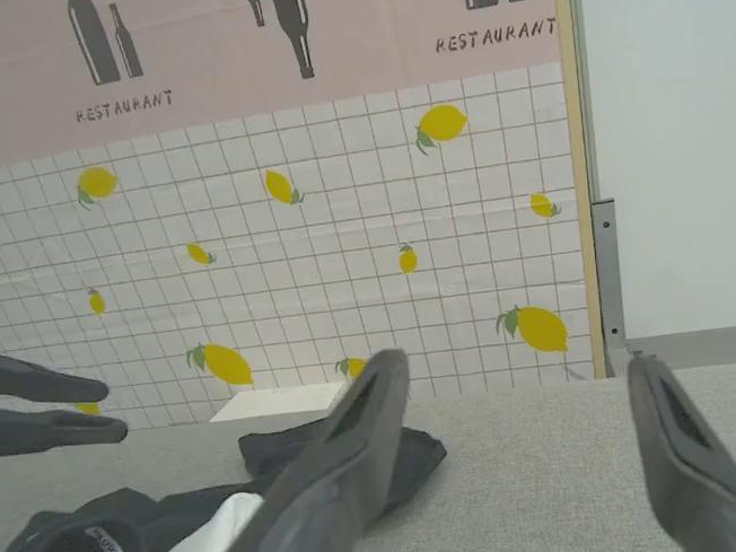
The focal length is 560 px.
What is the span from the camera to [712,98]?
35.71 inches

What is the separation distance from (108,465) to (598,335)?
0.727 m

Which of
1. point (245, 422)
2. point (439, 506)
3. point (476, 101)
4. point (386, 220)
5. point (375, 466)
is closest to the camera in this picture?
point (375, 466)

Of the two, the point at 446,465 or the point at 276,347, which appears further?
the point at 276,347

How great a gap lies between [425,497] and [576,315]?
65.4 centimetres

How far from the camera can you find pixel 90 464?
516 mm

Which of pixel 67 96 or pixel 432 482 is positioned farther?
pixel 67 96

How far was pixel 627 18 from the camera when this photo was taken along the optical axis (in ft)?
3.001

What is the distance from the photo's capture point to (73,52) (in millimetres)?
1017

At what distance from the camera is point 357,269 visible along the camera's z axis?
100.3cm

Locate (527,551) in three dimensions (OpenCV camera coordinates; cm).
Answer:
(8.2, 14.5, 27.5)

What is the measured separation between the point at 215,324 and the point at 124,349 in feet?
0.676

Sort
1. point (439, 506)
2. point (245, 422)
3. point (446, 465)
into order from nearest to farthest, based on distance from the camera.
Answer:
point (439, 506) < point (446, 465) < point (245, 422)

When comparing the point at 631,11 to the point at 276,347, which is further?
the point at 276,347

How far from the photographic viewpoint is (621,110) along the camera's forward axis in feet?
3.154

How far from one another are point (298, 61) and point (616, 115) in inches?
21.66

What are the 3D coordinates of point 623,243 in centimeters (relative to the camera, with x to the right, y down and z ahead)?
(49.7, -6.9, 103.3)

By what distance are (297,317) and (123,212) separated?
1.131 feet

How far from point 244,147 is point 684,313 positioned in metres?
0.879

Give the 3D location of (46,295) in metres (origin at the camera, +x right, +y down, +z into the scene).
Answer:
(-0.596, 0.040, 1.201)

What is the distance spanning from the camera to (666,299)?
40.92 inches

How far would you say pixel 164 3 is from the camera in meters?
0.949

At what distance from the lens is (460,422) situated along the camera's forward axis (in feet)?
1.390
